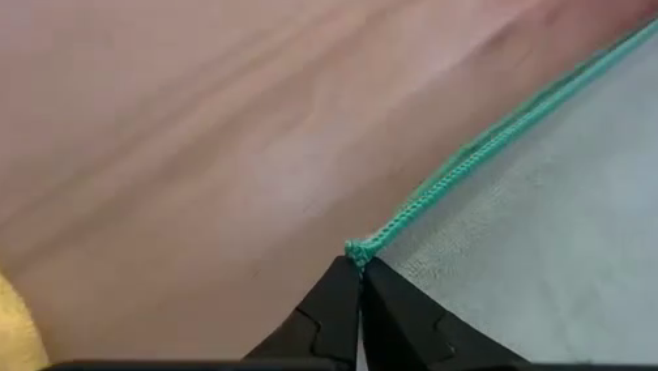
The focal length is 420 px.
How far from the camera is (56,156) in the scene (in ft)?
0.33

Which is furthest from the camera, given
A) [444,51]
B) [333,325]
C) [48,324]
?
[444,51]

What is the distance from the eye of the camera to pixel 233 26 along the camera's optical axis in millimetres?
124

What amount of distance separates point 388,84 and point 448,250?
6.4 centimetres

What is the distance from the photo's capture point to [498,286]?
16.5 cm

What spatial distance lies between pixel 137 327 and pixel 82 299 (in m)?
0.01

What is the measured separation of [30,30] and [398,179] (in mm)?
111

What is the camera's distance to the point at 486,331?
0.524 feet

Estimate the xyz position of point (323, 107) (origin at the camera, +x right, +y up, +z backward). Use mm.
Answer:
(-2, 24, -135)

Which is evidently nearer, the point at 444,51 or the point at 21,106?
the point at 21,106

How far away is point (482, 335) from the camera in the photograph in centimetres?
6.5

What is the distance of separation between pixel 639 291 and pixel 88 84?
244 millimetres

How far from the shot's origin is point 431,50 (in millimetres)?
157

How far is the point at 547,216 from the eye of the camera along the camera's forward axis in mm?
181

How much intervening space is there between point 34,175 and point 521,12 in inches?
7.31

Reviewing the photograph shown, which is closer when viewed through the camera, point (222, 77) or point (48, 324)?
point (48, 324)

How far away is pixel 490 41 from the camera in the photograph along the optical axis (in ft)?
0.56

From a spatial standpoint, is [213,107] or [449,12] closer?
[213,107]

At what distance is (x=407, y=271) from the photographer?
147 millimetres

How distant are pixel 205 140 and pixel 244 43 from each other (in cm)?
3.1

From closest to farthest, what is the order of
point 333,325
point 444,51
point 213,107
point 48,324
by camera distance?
point 333,325
point 48,324
point 213,107
point 444,51

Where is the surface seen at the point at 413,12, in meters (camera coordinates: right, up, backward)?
(0.030, 0.062, -0.155)

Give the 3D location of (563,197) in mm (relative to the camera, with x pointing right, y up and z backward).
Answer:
(103, -6, -186)
